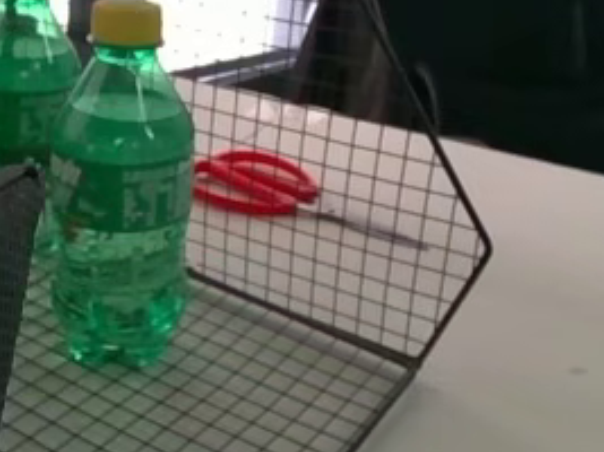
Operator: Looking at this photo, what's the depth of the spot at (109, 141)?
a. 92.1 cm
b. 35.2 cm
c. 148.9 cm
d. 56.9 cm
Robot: b.
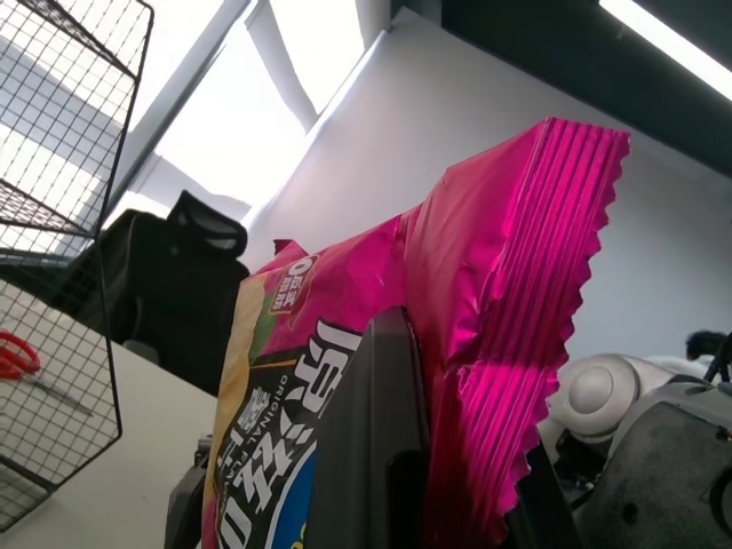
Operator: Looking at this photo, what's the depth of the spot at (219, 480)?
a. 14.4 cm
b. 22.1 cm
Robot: a.
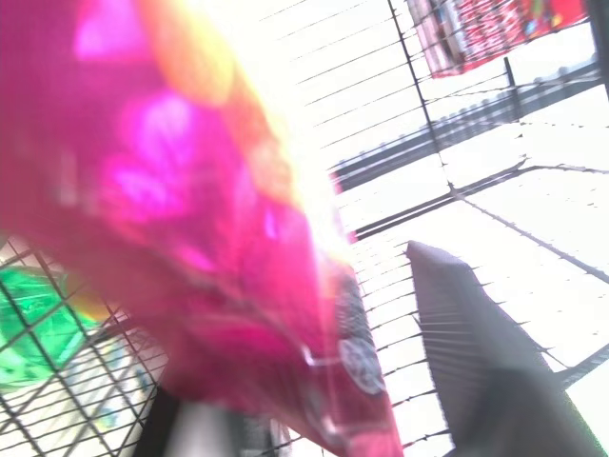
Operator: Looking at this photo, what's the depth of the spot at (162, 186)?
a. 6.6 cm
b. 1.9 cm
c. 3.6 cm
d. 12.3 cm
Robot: a.
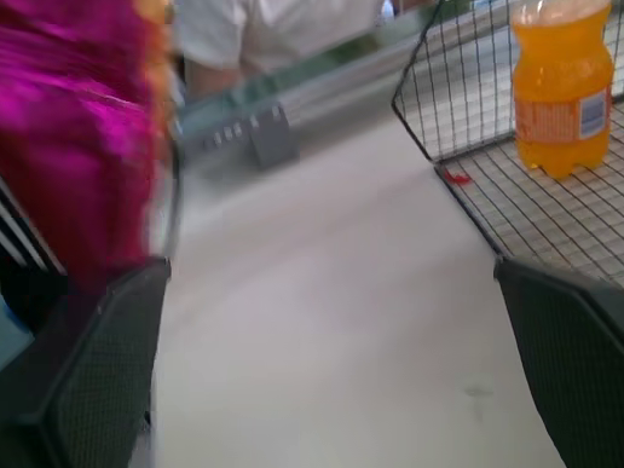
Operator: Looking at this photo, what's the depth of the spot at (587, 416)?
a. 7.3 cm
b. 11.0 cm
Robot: a.
